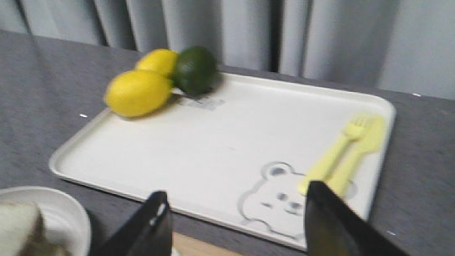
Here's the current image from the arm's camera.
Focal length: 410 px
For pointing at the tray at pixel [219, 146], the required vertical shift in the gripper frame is down.
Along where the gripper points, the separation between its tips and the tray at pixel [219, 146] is 0.366 metres.
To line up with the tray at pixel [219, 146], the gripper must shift left.
